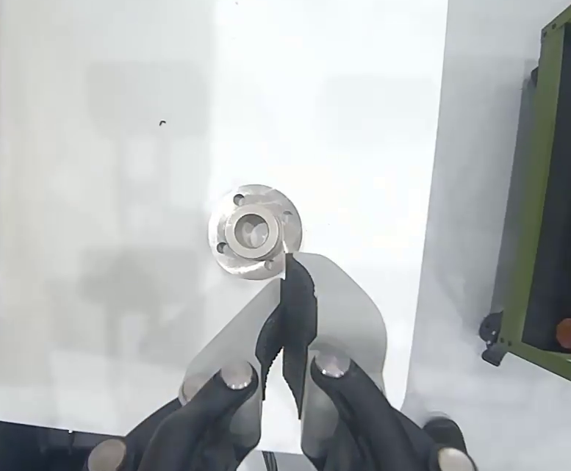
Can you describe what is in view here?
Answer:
A round silver metal part with a raised collar and small holes around its rim sits on a white surface. Two gripper fingers with dark inner pads reach towards it from the bottom of the view. On the right, part of a green-framed object with a caster stands on a pale grey floor.
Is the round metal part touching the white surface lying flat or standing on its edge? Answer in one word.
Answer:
Flat
Camera-to-flange at (250, 230) range (inches)? Round it.
Answer:
~8 inches
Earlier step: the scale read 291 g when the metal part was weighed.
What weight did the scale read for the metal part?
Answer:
The scale read 291 g.
Estimate the distance from the camera to the spot at pixel (91, 408). [inches] Round it.
Answer:
~9 inches
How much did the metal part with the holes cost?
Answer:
The photo can't show what the metal part cost.
